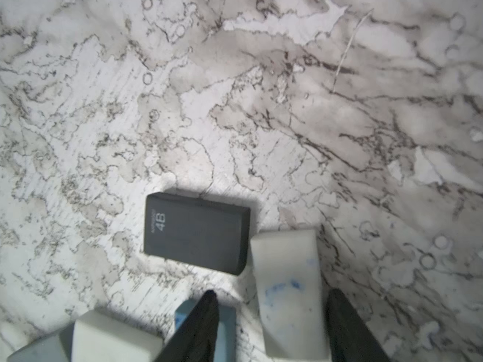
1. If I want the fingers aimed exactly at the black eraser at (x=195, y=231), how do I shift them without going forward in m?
0.033 meters to the left; 0.020 meters up
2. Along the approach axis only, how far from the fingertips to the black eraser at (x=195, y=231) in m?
0.018 meters
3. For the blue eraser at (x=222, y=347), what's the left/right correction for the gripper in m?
0.022 meters to the left
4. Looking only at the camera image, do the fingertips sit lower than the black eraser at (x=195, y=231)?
yes
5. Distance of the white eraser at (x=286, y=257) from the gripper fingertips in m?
0.020 meters
